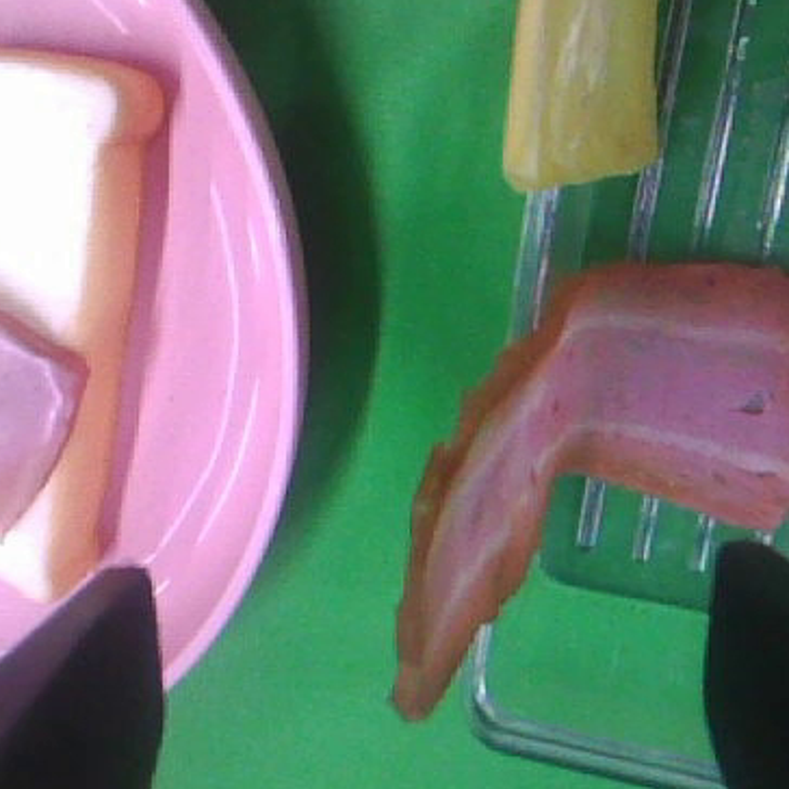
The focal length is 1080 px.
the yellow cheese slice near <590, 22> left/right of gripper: right
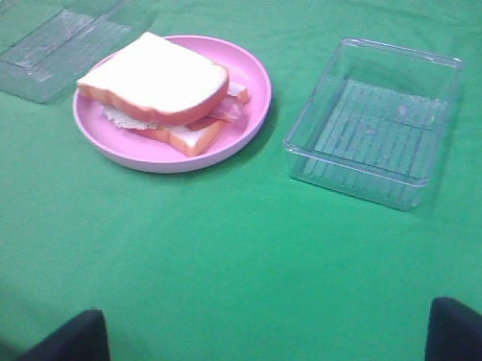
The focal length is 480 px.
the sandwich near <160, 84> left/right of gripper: left
